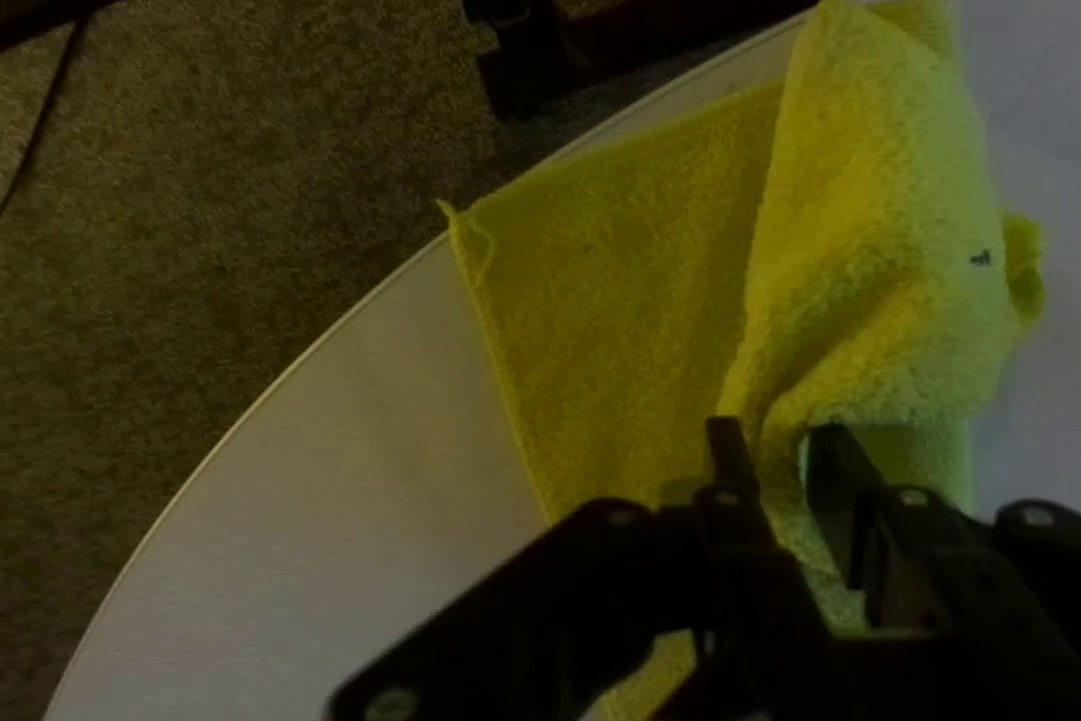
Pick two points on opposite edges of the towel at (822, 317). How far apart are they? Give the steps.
True size ≈ 17.5 cm
Edges: (517, 441), (1036, 231)
Size in pixels = √((1036 - 517)² + (441 - 231)²) = 560 px
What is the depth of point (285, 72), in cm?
99.9
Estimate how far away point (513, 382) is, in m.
0.250
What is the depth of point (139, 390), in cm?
115.4
